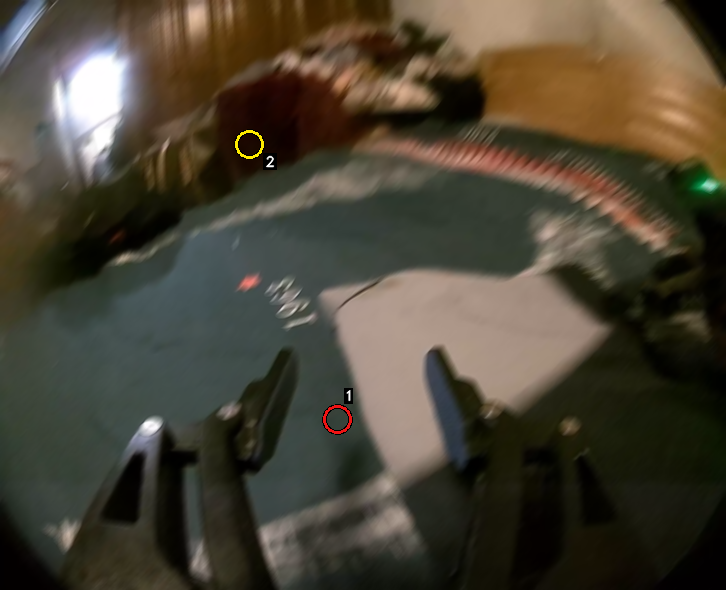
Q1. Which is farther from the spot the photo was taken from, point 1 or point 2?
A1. Point 2 is the more distant one.

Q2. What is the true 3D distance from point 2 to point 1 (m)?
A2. Roughly 1.194 m in a straight line.

